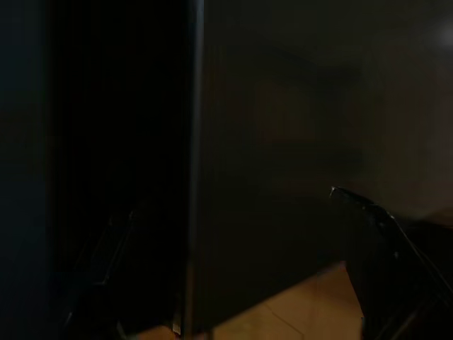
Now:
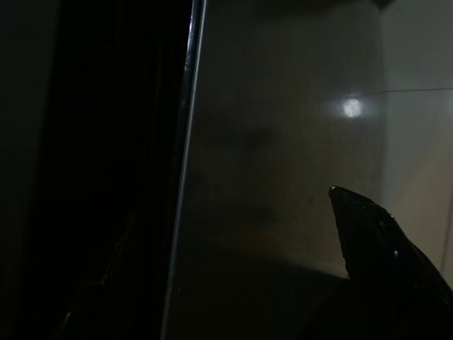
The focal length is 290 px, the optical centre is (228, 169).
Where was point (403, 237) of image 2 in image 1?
on the gripper
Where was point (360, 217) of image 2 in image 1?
on the gripper
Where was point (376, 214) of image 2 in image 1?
on the gripper
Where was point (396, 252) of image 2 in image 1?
on the gripper
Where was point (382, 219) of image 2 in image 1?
on the gripper
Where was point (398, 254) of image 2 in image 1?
on the gripper
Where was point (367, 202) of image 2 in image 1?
on the gripper
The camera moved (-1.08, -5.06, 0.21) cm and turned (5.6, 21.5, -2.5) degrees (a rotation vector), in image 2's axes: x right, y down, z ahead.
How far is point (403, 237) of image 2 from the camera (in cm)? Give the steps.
In image 1: it moves with the camera, so can't triangulate
Depth by eye: about 7.6 cm
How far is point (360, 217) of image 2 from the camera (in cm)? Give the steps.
In image 1: it moves with the camera, so can't triangulate
Depth by eye: about 8.8 cm
